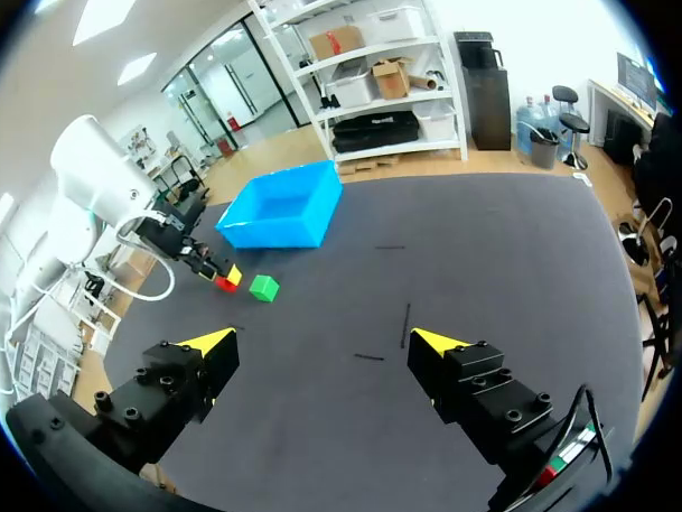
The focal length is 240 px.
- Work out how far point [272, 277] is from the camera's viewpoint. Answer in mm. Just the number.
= 397
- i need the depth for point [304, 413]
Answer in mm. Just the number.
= 231
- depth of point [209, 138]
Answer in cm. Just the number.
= 376.0
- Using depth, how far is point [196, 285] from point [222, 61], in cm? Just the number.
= 438.0
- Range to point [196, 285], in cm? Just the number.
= 46.0
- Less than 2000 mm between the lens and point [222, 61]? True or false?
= False
